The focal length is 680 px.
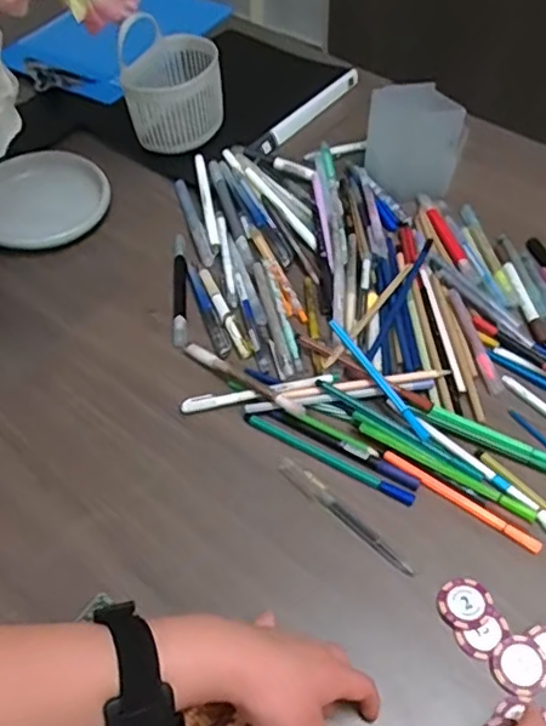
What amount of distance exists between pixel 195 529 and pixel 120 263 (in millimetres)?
321

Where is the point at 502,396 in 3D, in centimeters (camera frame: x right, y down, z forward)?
(21.2, 3.1, 62.2)

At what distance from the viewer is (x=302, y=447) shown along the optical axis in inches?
23.18

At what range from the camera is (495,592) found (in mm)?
506

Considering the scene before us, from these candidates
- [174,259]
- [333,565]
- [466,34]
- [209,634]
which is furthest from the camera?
[466,34]

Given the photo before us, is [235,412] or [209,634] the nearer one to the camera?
[209,634]

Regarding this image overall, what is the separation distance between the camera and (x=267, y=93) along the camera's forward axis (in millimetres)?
904

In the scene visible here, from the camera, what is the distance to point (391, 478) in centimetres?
57.0

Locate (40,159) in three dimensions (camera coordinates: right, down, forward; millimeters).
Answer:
(-278, -244, 823)

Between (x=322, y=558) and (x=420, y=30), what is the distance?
1280mm

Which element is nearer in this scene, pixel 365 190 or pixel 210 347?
pixel 210 347

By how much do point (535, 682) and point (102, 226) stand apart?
60.6 cm

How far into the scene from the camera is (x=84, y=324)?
686 mm

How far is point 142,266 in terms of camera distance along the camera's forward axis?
72.7 cm

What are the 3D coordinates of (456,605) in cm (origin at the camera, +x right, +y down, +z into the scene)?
(13.8, 18.2, 50.0)

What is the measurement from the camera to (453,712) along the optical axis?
0.46 metres

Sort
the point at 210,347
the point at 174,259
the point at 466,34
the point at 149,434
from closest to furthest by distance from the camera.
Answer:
1. the point at 149,434
2. the point at 210,347
3. the point at 174,259
4. the point at 466,34

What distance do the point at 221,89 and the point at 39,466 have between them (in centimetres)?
52.3

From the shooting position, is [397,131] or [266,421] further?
[397,131]

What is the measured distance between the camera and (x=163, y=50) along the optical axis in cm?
84.2

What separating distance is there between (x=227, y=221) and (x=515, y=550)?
1.482 feet

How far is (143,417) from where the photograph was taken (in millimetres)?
605

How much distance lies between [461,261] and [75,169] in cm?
45.4
